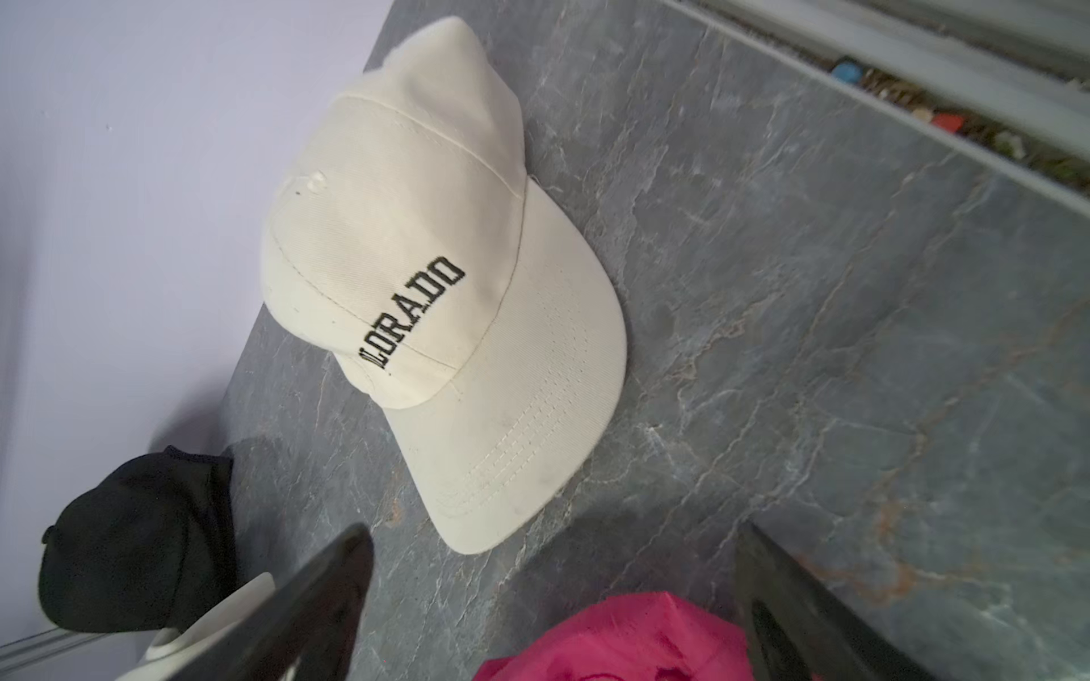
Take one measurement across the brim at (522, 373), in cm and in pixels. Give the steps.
True span: about 16.8 cm
Edge pixels: (432, 520), (595, 257)
Apparent span = sqrt((595 - 432)^2 + (520 - 257)^2) = 309 px
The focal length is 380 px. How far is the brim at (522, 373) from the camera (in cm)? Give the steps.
Distance = focal length * true span / apparent span = 380 * 16.8 / 309 = 20.7 cm
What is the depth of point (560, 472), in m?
0.174
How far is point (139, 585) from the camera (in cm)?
36.3
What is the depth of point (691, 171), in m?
0.159
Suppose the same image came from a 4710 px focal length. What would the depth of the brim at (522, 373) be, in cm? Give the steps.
Distance = focal length * true span / apparent span = 4710 * 16.8 / 309 = 256.1 cm
